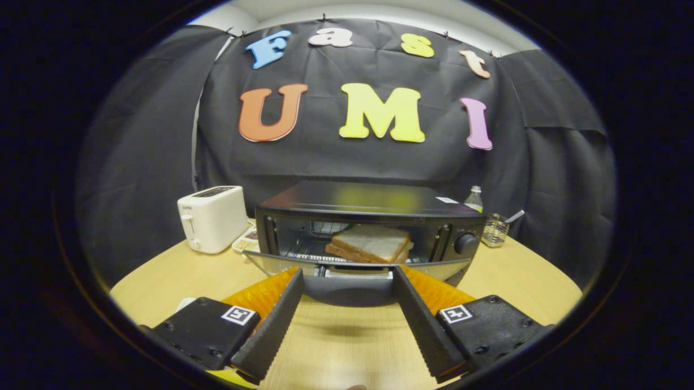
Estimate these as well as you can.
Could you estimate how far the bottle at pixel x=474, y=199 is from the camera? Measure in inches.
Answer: 16 in
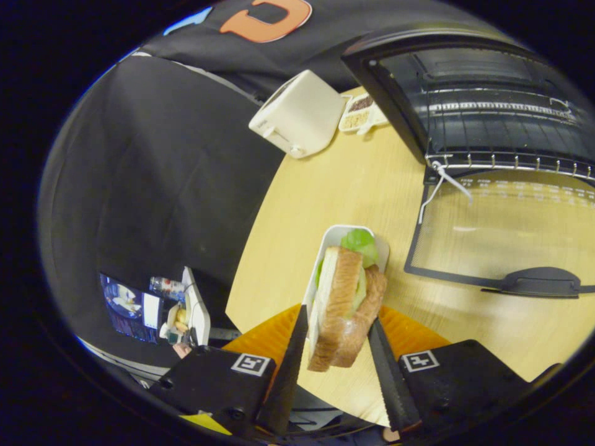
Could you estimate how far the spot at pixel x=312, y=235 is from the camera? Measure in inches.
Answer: 13 in
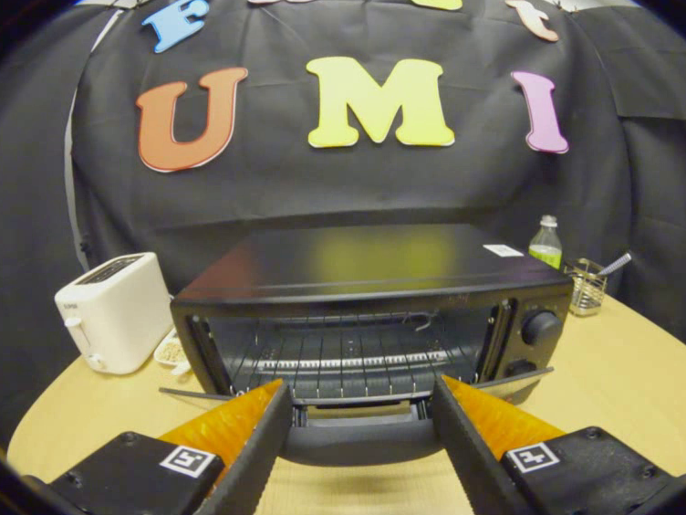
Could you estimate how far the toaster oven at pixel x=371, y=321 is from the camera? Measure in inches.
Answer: 16 in
